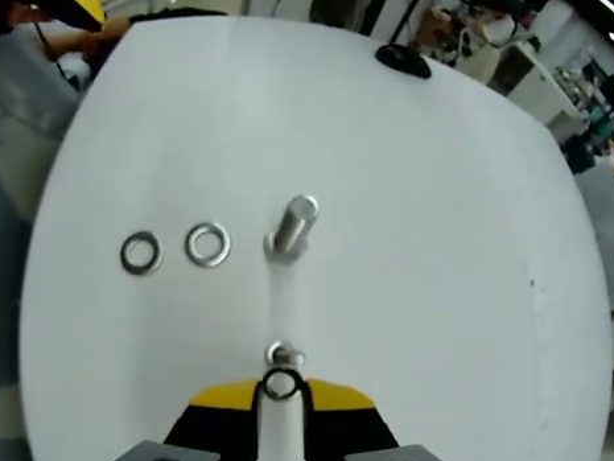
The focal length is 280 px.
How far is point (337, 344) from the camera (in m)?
0.203
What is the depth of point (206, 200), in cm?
22.6
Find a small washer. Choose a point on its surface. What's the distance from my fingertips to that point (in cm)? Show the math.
Where the fingertips would meet: pixel (280, 387), depth ≈ 12.5 cm
Small washer: pixel (205, 227), depth ≈ 21.7 cm
Ahead = object depth − fingertip depth = 21.7 − 12.5 = 9.2 cm
Right of the fingertips ≈ -5.7 cm
Down from the fingertips ≈ -8.7 cm
Straight-line distance = √(ahead² + right² + down²) = √(9.2² + (-5.7)² + (-8.7)²) = 13.9 cm
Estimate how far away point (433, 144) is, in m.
0.296
